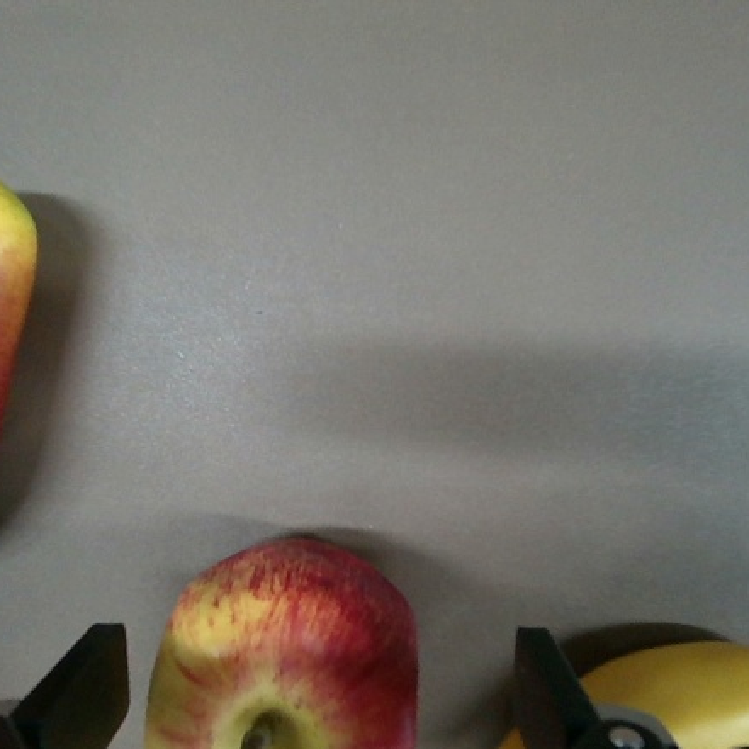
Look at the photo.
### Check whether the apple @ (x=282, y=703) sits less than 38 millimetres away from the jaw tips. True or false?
True.

